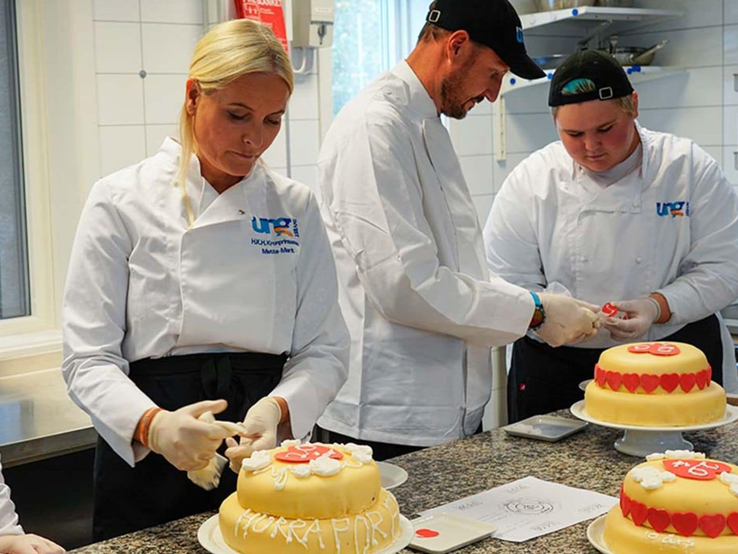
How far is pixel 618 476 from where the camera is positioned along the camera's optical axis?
1.65 meters

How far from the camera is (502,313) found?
2.03 metres

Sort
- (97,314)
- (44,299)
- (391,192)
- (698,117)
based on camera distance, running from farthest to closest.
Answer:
1. (698,117)
2. (44,299)
3. (391,192)
4. (97,314)

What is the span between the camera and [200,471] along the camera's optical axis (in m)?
1.44

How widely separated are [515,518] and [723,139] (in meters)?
2.84

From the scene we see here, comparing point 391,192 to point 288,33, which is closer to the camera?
point 391,192

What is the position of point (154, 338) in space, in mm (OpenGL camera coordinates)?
(-339, -97, -1603)

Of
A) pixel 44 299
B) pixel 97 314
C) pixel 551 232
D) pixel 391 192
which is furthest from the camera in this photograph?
pixel 44 299

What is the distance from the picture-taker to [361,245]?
1978mm

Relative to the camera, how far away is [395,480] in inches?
63.7

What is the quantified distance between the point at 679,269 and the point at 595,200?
0.26 metres

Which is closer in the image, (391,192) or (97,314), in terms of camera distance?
(97,314)

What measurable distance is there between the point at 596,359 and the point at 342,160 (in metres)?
0.78

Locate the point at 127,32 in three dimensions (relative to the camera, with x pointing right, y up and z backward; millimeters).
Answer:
(-667, 676, -2811)

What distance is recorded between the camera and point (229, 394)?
5.36 ft

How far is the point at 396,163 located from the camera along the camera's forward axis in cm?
198

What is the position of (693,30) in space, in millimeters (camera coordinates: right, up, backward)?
(1241, 942, -3968)

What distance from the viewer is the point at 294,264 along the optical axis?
67.3 inches

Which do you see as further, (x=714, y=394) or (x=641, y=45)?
(x=641, y=45)

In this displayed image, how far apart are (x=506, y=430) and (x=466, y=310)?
0.79ft

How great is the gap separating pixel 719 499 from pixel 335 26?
9.53ft

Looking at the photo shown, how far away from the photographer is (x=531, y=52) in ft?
13.6

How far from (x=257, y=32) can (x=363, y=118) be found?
0.42 meters
